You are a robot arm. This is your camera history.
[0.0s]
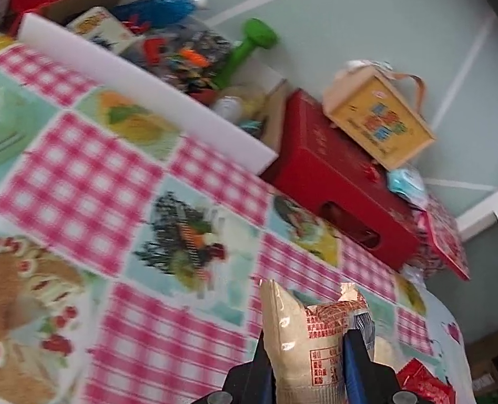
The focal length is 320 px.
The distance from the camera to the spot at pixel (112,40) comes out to 0.411 m.
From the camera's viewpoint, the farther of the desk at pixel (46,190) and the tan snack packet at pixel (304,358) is the desk.
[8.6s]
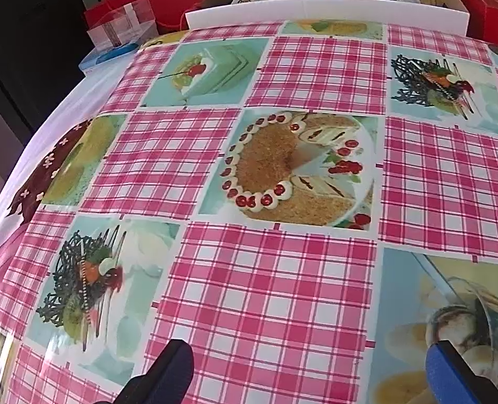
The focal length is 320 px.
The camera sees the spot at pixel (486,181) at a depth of 0.182 m.
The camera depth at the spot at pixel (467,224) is 0.166 m.
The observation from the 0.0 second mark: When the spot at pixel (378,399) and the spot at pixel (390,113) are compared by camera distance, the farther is the spot at pixel (390,113).
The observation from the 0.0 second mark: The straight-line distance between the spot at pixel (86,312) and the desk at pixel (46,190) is 0.103 m.
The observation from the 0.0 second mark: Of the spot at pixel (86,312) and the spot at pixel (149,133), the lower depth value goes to the spot at pixel (86,312).
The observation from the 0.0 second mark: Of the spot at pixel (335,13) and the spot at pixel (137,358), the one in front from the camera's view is the spot at pixel (137,358).
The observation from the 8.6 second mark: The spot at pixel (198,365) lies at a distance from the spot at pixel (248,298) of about 0.046 m.
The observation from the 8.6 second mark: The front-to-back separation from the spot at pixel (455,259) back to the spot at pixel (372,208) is 0.033 m.
